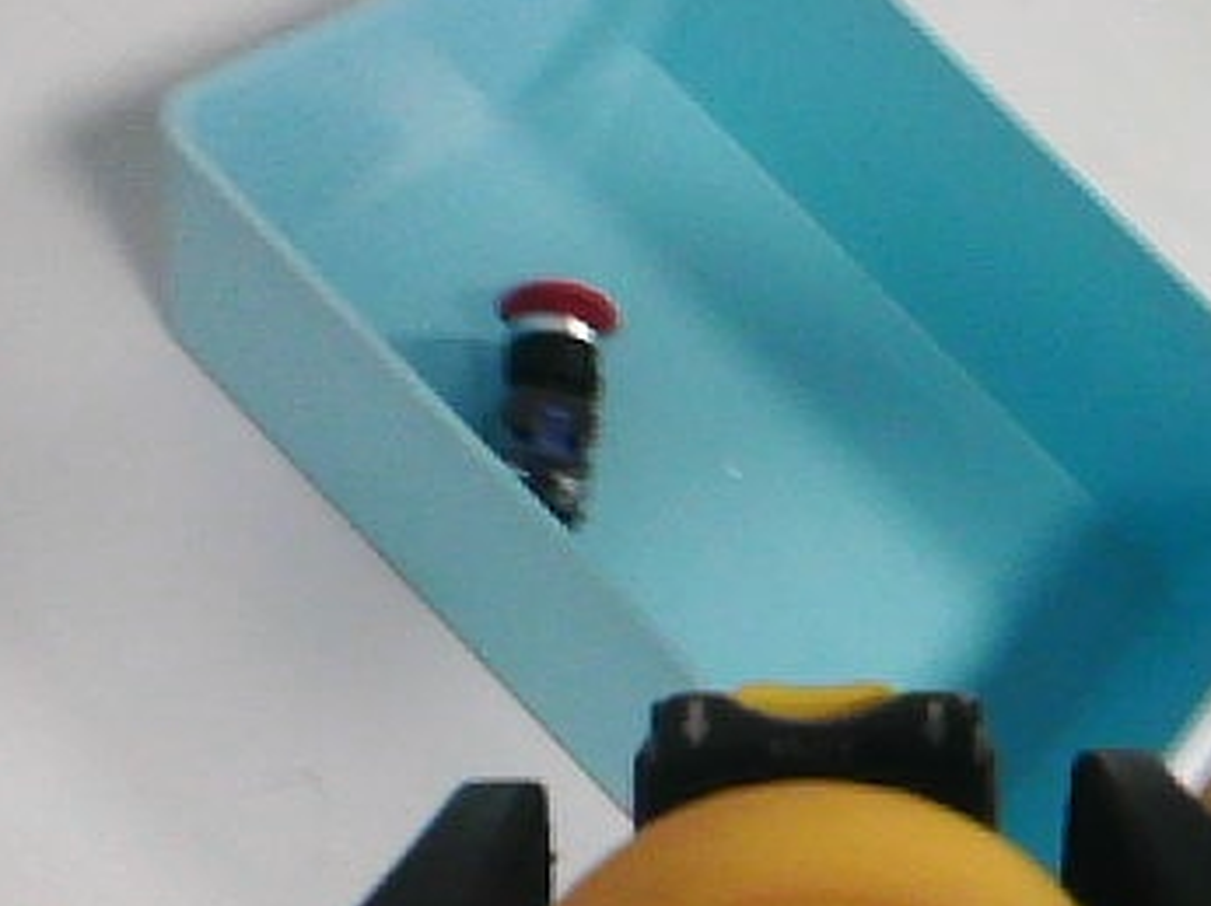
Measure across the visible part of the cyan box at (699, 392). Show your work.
Actual span ≈ 24.9 cm
Opposite edges: (460, 632), (992, 100)
Span in pixels = √((992 - 460)² + (632 - 100)²) = 752 px
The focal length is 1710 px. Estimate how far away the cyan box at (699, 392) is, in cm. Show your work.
Depth = focal length · actual span / span in pixels = 1710 · 24.9 / 752 = 56.6 cm
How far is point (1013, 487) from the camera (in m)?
0.62
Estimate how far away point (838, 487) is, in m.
0.59
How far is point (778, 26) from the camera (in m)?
0.61
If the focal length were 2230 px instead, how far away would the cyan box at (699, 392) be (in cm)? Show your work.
Depth = focal length · actual span / span in pixels = 2230 · 24.9 / 752 = 73.8 cm
